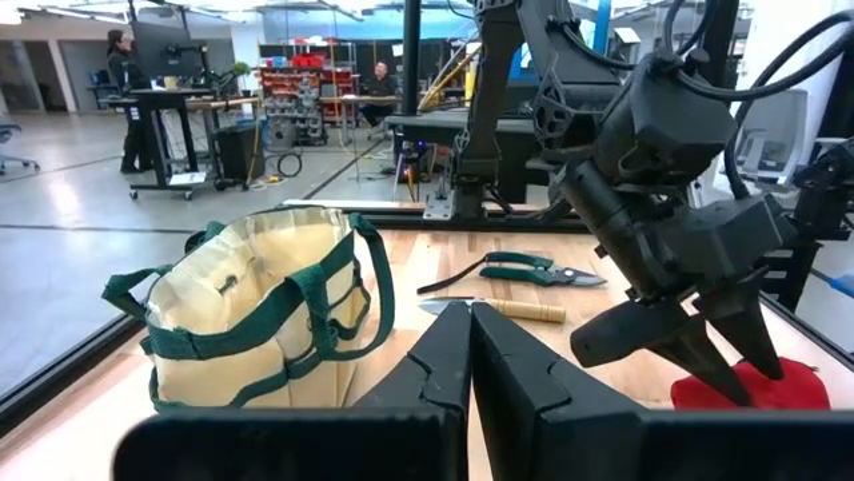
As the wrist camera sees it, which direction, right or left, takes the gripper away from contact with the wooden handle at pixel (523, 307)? left
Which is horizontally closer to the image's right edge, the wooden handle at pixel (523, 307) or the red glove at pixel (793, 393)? the red glove
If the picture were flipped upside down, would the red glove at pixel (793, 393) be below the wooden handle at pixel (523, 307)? no
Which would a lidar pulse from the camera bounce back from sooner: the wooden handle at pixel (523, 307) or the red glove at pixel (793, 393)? the red glove
